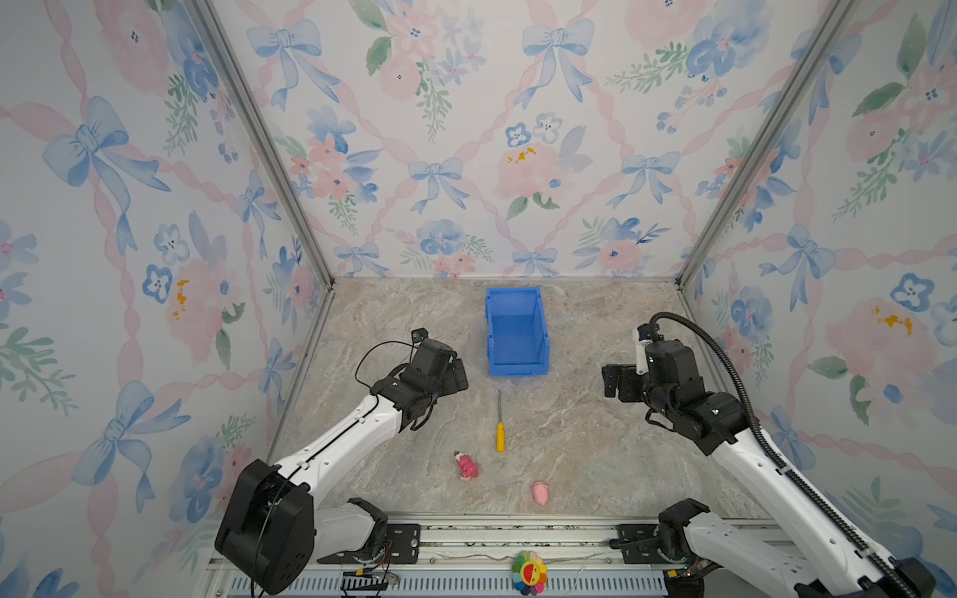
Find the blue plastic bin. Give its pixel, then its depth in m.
(508, 316), 1.127 m
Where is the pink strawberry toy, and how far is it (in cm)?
(467, 469), 81.8 cm
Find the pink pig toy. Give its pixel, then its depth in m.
(541, 490), 0.808 m
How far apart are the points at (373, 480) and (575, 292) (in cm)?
78.9
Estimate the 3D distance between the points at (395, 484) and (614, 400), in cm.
57.0
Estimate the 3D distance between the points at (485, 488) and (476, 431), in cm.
13.3
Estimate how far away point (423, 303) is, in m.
1.164
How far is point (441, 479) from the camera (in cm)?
84.0
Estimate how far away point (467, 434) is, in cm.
90.4
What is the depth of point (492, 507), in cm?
80.3
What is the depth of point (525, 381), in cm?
99.4
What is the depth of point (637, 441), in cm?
89.5
